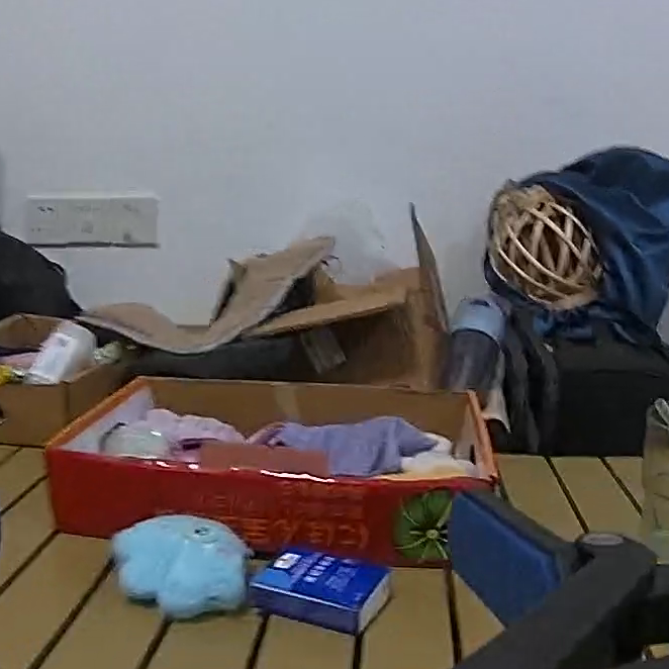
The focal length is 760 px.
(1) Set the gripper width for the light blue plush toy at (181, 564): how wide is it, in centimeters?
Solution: About 8.6 centimeters
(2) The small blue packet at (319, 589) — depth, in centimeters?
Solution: About 42.7 centimeters
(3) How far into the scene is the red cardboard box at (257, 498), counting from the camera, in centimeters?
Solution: About 50.7 centimeters
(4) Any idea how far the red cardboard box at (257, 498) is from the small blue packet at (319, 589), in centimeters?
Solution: About 9.5 centimeters
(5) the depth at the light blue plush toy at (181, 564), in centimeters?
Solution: About 45.3 centimeters
